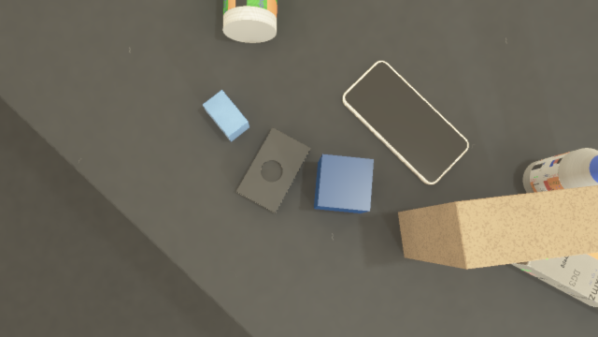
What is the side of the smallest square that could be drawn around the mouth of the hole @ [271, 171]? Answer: 25 millimeters.
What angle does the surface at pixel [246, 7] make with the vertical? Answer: 85°.
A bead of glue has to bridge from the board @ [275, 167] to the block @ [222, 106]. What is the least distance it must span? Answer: 24 millimeters.
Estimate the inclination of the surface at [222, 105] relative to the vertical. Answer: 90°.
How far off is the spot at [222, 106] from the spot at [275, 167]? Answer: 88 millimeters.
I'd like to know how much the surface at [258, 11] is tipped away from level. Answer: 21°.
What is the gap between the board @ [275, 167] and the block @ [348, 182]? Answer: 14 millimeters.
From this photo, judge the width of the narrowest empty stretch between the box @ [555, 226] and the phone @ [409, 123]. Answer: 27 millimeters.
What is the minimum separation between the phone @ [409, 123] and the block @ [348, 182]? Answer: 36 millimeters.
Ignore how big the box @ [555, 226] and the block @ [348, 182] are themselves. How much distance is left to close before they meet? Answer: 42 millimeters.
